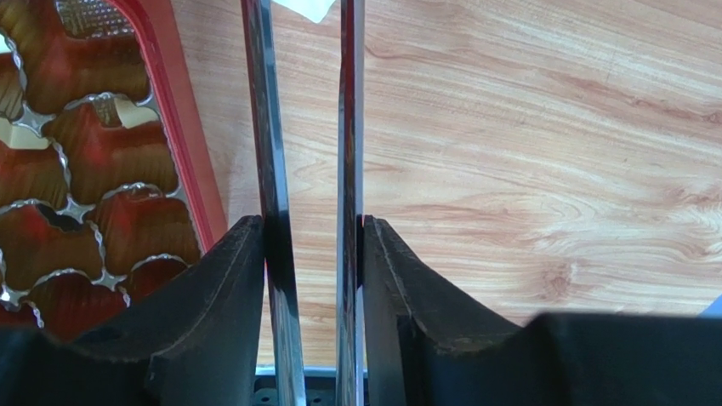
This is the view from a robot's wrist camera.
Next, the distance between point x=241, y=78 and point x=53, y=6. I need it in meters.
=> 0.080 meters
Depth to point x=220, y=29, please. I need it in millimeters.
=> 220 millimeters
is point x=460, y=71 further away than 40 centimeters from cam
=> no
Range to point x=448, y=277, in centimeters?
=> 37.1 centimeters
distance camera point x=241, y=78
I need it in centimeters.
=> 23.8 centimeters
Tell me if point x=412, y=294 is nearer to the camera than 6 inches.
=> yes
